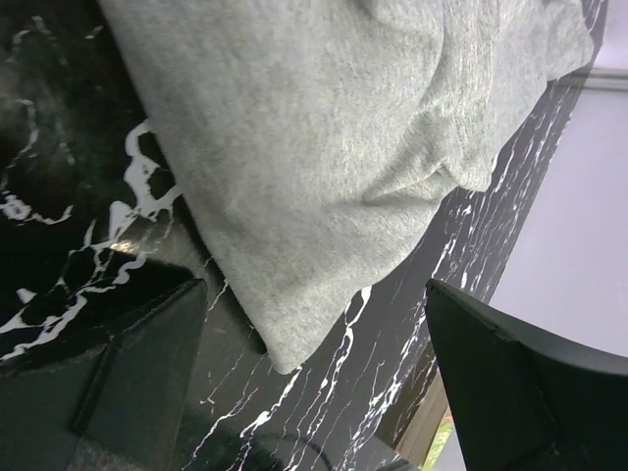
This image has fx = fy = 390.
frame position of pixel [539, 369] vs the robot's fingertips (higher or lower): Lower.
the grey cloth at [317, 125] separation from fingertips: 6.2 cm.
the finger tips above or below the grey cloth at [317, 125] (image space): Below.
